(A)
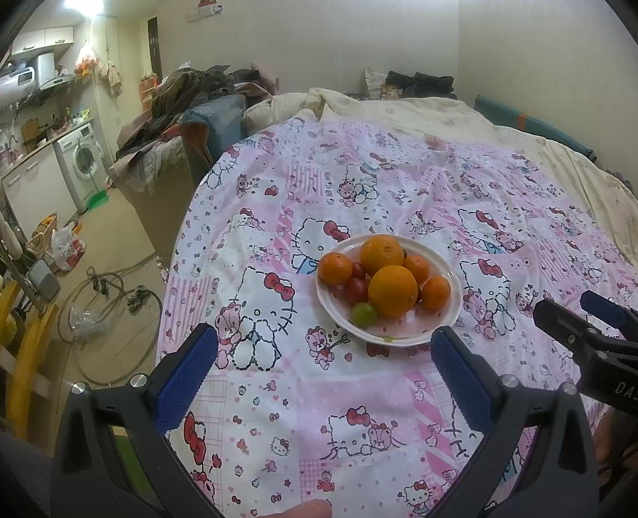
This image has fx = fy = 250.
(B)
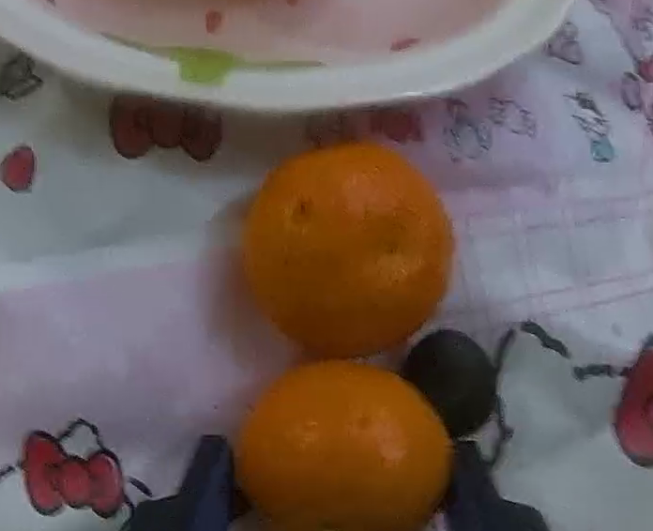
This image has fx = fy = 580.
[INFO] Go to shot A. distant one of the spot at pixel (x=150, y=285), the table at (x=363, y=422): spot at pixel (x=150, y=285)
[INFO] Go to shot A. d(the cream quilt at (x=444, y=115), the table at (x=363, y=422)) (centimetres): 137.0
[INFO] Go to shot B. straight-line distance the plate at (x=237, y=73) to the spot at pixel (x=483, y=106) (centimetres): 6.7
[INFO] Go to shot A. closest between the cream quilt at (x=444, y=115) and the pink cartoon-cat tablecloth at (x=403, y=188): pink cartoon-cat tablecloth
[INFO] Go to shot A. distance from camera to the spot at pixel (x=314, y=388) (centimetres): 23.2
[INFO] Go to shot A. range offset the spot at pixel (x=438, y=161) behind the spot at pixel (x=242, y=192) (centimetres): 11.3
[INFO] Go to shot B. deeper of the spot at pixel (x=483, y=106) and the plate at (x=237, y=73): spot at pixel (x=483, y=106)
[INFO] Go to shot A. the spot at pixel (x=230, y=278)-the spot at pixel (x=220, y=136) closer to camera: spot at pixel (x=230, y=278)
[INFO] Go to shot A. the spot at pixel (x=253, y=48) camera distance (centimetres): 107.9
